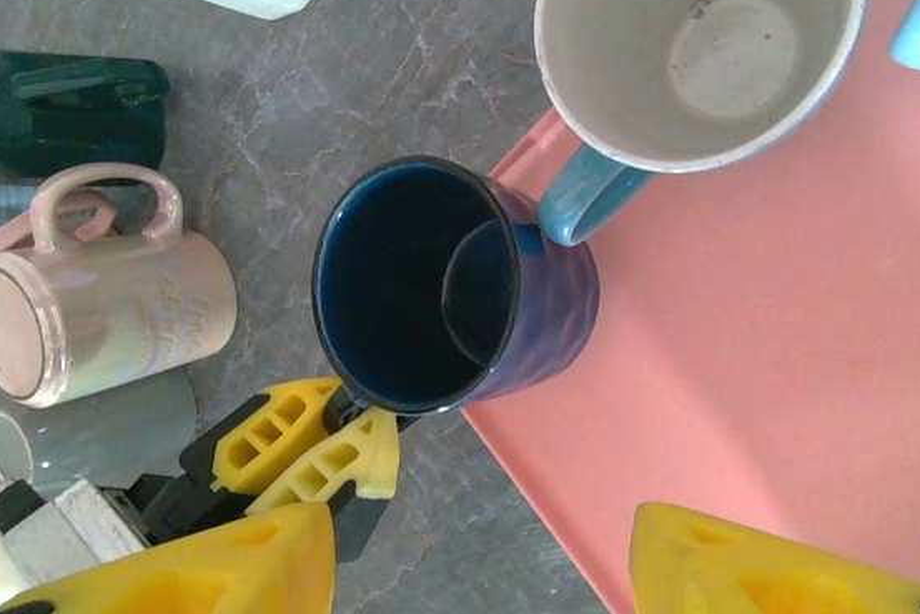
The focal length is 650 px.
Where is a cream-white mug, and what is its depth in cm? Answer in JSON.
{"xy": [77, 320], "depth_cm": 32.9}
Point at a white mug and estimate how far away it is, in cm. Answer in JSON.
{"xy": [697, 19], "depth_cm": 25.4}
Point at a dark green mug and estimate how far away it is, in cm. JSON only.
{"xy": [25, 115], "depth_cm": 35.1}
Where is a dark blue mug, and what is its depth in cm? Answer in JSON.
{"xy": [446, 303], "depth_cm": 30.1}
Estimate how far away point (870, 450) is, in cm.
25.7
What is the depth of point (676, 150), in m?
0.192
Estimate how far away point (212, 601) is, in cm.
7.0
